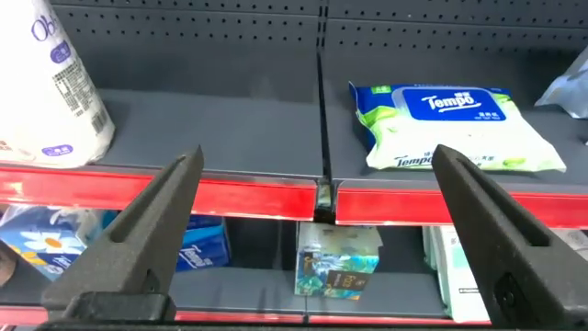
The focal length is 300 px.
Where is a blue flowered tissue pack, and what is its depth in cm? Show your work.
Location: (337, 257)
Edges: (296, 258), (377, 264)
Size in pixels = sqrt((377 - 296)^2 + (264 - 258)^2) = 81 px
Actual size: about 12.7 cm
Depth = focal length * actual size / size in pixels = 300 * 12.7 / 81 = 47.0 cm
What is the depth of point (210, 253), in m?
0.60
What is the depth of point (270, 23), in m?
0.47
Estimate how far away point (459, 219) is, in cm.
10.7
